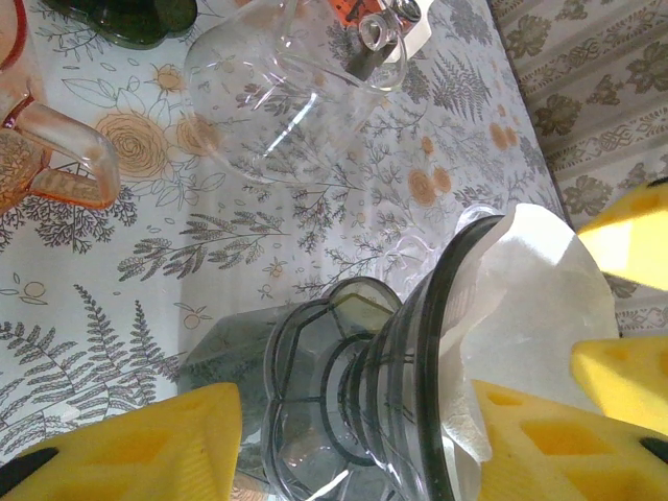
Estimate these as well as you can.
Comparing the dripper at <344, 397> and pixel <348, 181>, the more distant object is pixel <348, 181>.
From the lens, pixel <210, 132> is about twenty-six centimetres away.
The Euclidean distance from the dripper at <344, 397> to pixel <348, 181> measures twenty-one centimetres.
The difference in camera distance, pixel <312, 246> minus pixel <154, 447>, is twenty-two centimetres.
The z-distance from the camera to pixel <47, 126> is fourteen centimetres.
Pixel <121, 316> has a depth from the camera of twenty centimetres.
